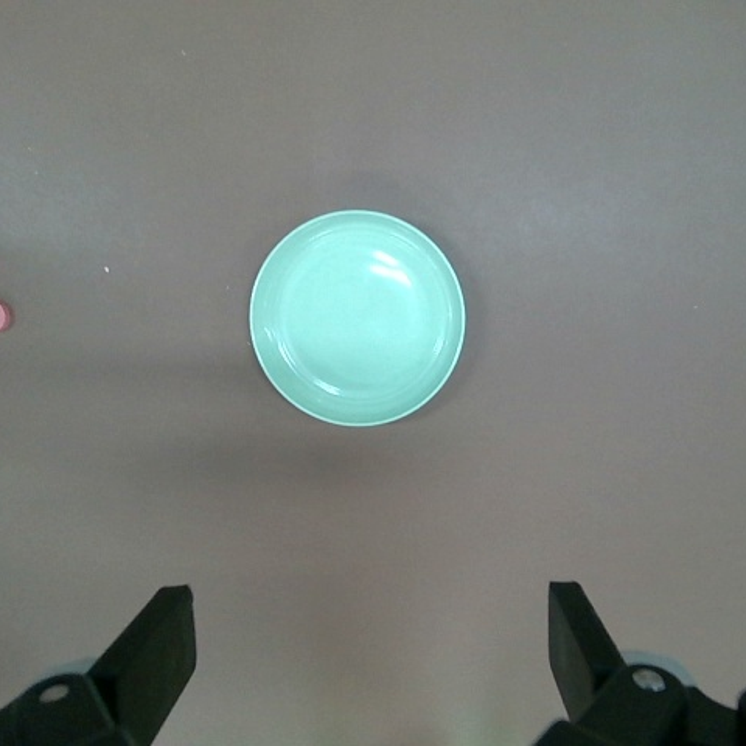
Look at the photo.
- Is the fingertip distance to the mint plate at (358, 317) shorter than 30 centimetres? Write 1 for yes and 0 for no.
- 0
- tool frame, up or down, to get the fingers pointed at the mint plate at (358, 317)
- up
